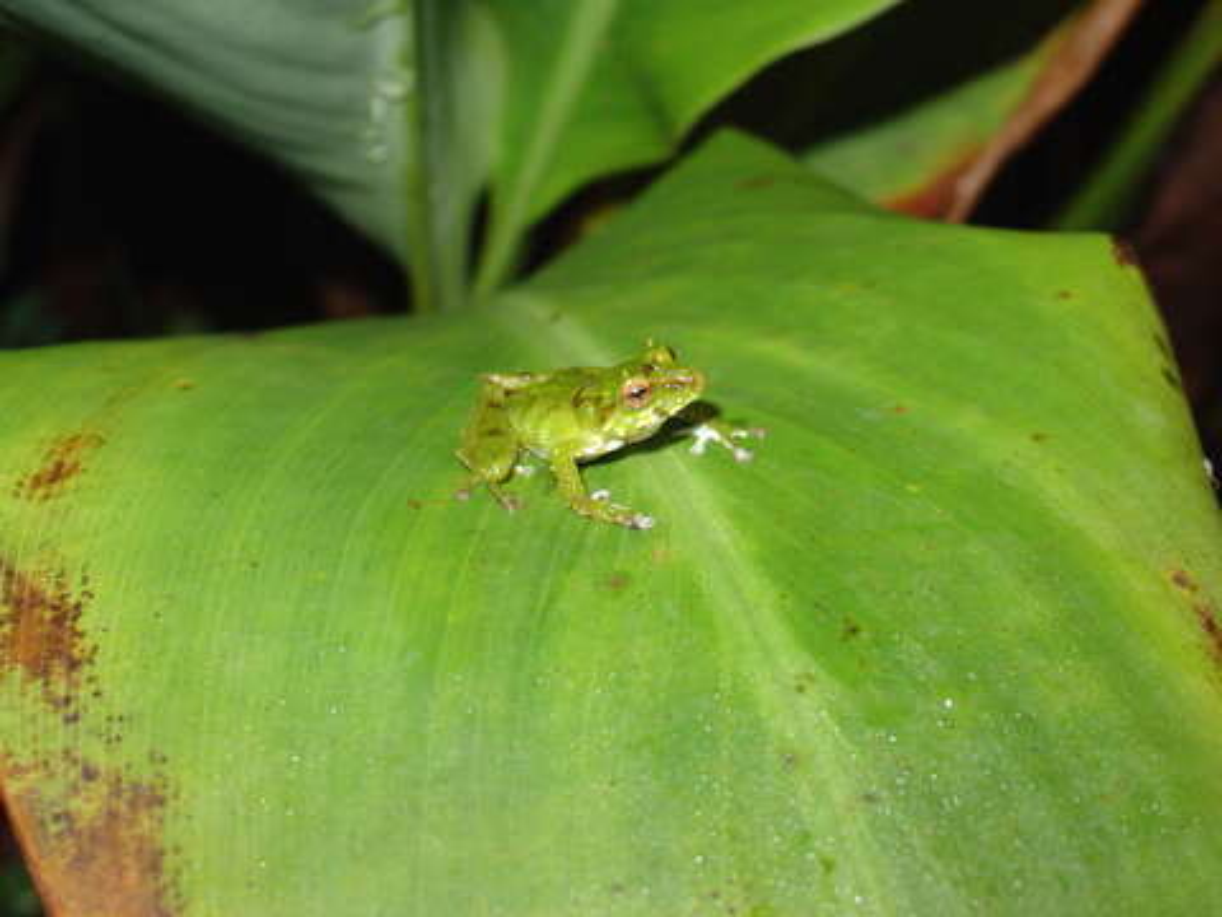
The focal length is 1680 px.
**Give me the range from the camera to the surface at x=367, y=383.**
15.7 centimeters

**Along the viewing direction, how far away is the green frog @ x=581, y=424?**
15.6 centimeters

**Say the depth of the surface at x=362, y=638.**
13.3 centimeters

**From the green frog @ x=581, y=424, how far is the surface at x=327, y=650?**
3.6 centimeters

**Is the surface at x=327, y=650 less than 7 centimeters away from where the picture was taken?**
no

